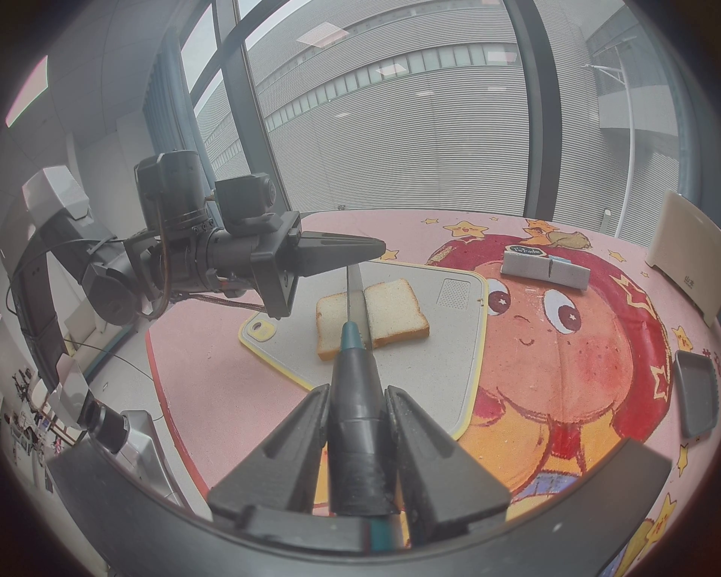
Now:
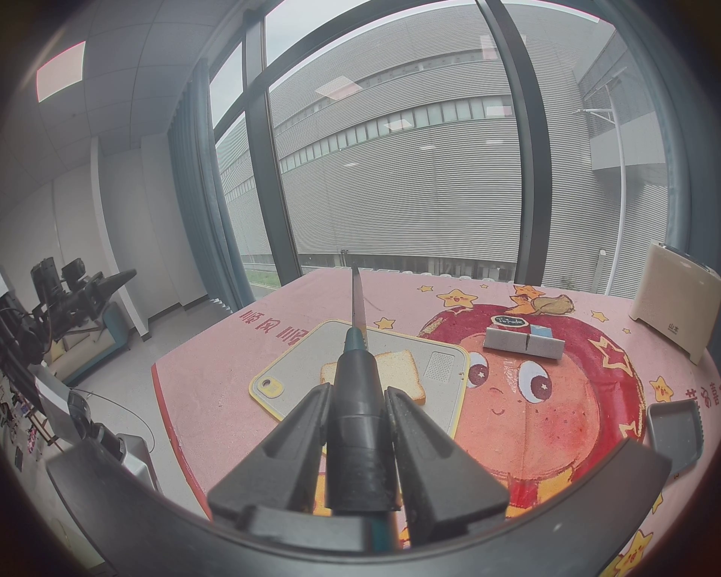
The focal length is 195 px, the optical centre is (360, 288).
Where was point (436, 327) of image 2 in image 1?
[446, 255]
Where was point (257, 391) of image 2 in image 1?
[247, 336]
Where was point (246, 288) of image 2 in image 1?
hidden
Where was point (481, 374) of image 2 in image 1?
[502, 301]
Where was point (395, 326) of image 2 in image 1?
[400, 256]
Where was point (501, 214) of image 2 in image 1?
[505, 162]
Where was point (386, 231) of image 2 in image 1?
[384, 182]
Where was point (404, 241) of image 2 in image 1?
[403, 192]
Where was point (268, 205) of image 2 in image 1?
[257, 166]
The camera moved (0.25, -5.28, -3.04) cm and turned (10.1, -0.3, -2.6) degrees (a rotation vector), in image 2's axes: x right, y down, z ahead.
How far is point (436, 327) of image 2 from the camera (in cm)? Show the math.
Match in image 1: (446, 255)
Lens distortion: small
With the camera's turn undone = (446, 255) rotated by (-10.1, 0.3, 2.6) degrees = (447, 294)
Parallax in y = 294 - 327 = -33 px
Pixels from centre = 294 - 288 = 6 px
Depth = (focal length * move down - pixels from centre * move ahead) / parallax = (195 * (-5.28) - 6 * (-3.04)) / (-33) = (-1029.6 - (-18.24)) / (-33) = -1011.36 / (-33) = 30.6 cm
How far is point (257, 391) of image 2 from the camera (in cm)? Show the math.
Match in image 1: (247, 336)
Lens distortion: too large to triangulate
Estimated depth ~ 22.5 cm
